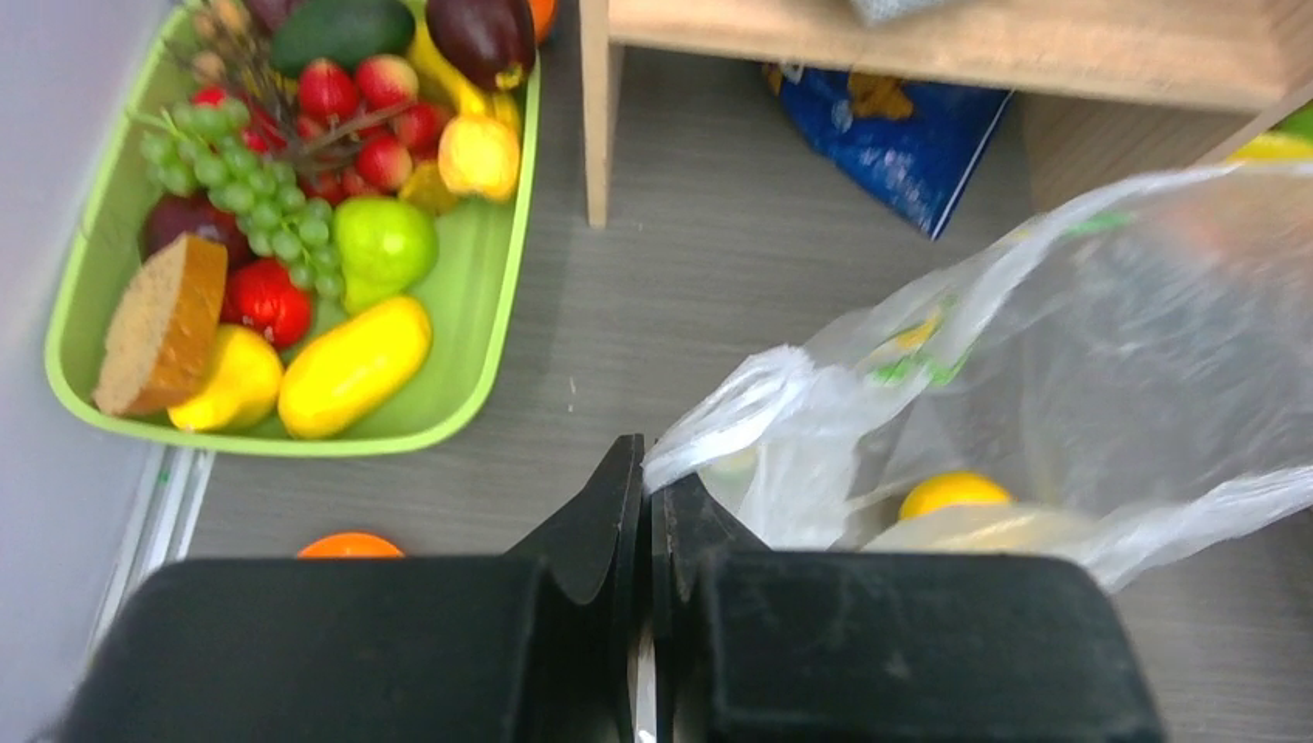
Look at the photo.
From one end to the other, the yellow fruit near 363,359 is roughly 11.2 cm.
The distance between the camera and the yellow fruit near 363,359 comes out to 44.2 cm.
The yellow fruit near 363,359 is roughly 6.0 cm across.
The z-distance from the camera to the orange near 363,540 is 43.2 cm.
